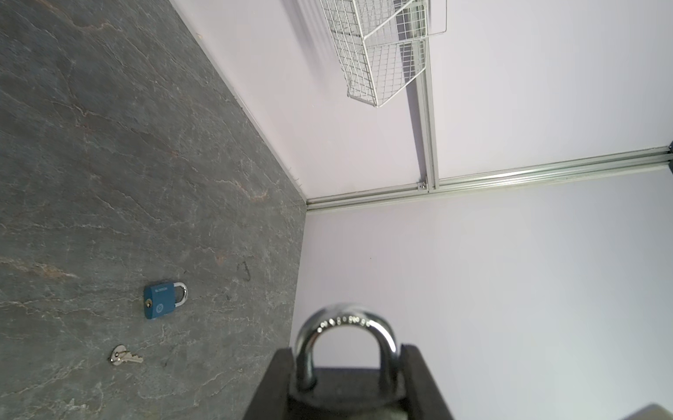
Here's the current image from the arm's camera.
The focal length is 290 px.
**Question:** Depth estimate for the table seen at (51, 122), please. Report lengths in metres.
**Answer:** roughly 0.303 m

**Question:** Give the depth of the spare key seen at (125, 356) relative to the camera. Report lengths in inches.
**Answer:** roughly 13.9 in

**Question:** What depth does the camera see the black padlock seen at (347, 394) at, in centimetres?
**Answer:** roughly 8.0 cm

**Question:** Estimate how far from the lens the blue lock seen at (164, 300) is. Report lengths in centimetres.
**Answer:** roughly 39.3 cm

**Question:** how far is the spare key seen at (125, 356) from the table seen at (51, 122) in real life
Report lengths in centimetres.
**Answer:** roughly 25.3 cm

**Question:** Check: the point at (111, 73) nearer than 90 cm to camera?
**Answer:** yes

